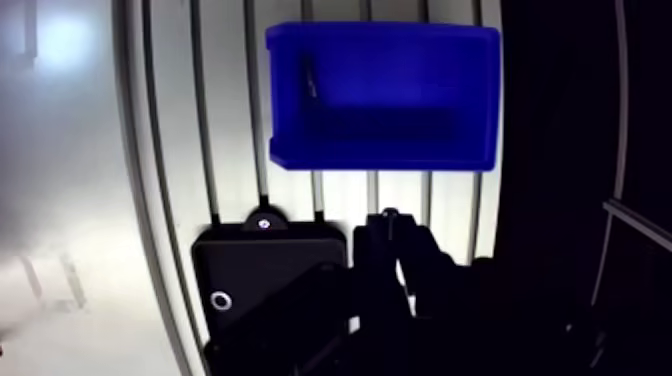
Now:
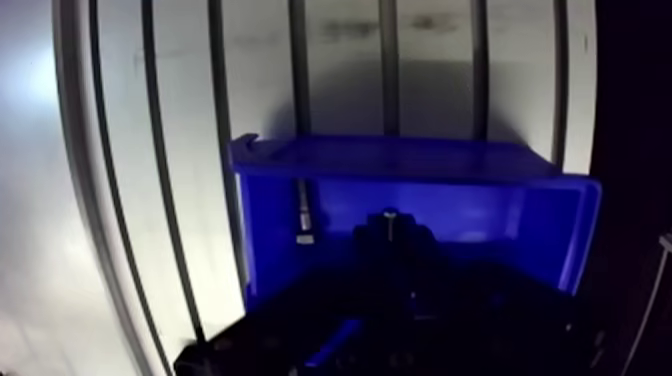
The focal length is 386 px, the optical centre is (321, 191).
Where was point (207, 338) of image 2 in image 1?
[222, 219]
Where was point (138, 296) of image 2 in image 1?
[160, 190]
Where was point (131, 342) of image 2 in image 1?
[148, 241]
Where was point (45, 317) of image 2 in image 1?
[58, 239]
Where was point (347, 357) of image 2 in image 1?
on the gripper
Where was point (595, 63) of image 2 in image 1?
out of view
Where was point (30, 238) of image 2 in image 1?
[56, 154]
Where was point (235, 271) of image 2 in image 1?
[252, 147]
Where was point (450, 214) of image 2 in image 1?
[409, 87]
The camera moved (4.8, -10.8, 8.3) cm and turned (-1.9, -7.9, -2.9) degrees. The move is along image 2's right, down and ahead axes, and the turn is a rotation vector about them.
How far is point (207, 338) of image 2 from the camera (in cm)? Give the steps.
Same point in image 1: (222, 219)
Lens distortion: too large to triangulate
Estimated depth ≈ 28.7 cm
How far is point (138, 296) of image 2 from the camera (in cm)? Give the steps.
Same point in image 1: (160, 190)
Lens distortion: too large to triangulate
Estimated depth ≈ 29.0 cm
